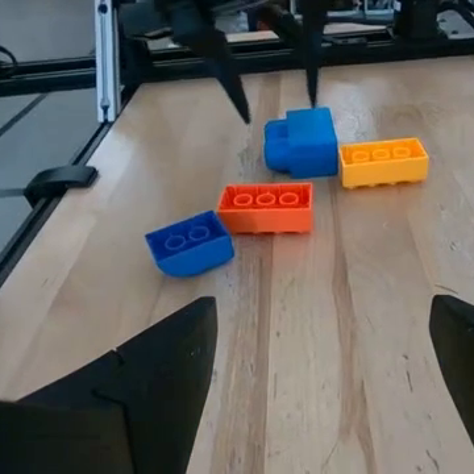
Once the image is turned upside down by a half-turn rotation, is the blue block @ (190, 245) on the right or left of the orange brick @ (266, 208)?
right
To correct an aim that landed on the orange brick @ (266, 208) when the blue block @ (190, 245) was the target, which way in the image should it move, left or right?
left
